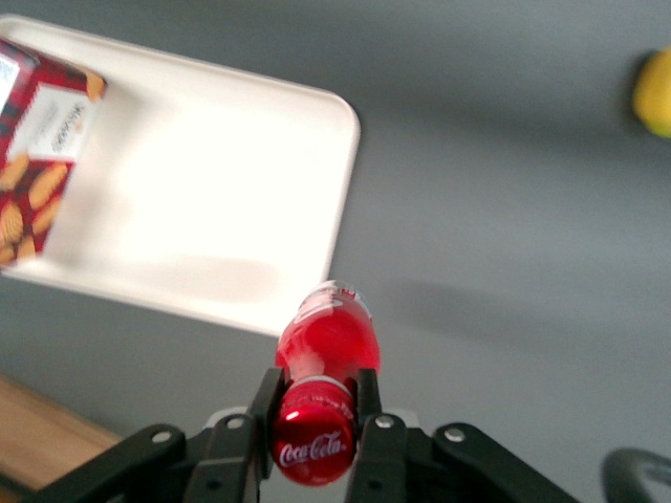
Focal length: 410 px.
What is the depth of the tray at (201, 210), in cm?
44.6
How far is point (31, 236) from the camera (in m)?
0.415
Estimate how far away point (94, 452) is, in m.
0.476
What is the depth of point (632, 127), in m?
0.414
